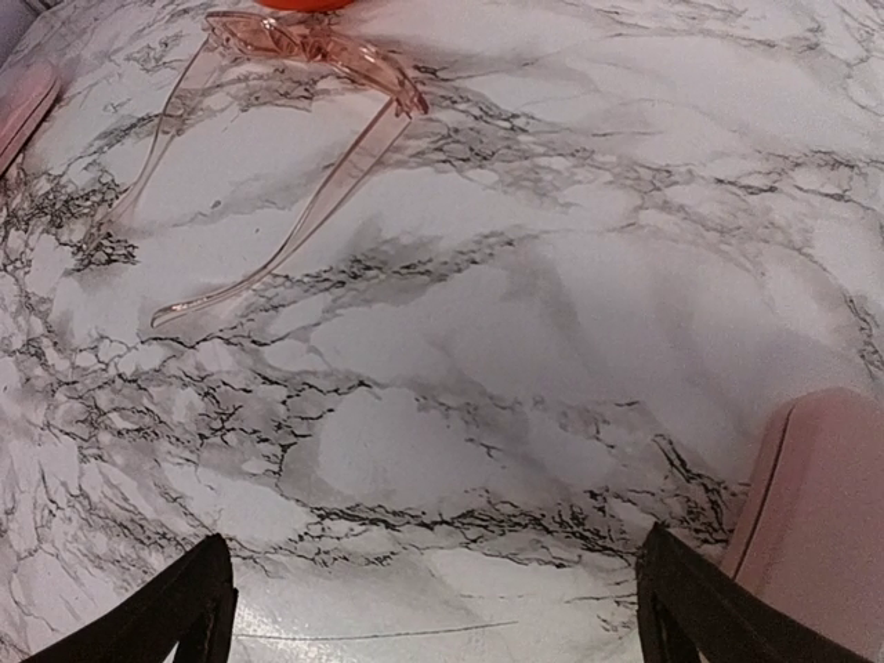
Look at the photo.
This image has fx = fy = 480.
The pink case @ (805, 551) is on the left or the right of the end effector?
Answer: right
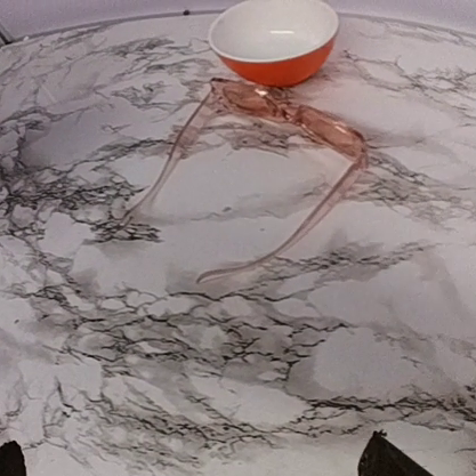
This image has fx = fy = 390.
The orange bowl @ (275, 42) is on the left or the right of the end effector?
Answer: right
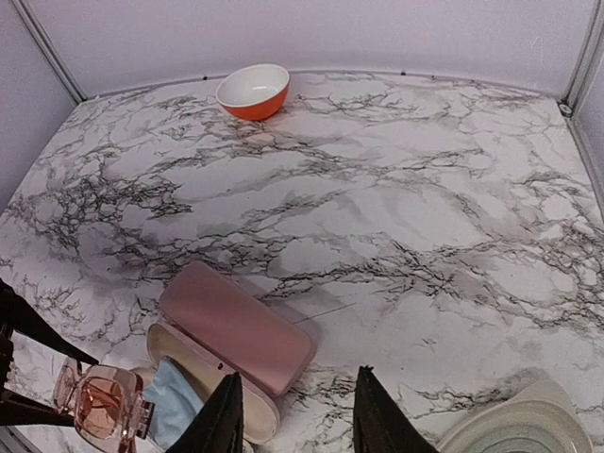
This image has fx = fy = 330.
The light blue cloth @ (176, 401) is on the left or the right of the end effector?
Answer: left
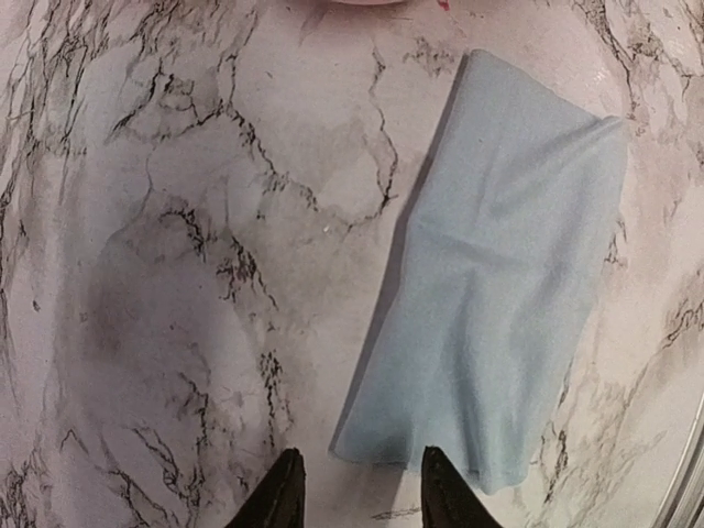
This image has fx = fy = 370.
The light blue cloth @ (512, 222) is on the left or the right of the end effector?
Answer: right
